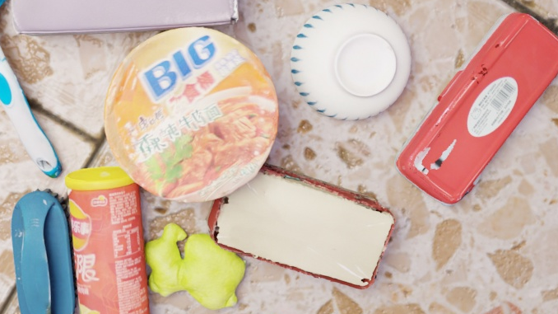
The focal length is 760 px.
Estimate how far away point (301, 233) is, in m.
0.69
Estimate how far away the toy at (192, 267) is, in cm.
75.2
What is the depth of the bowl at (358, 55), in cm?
72.7
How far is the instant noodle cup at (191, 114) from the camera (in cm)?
69.5
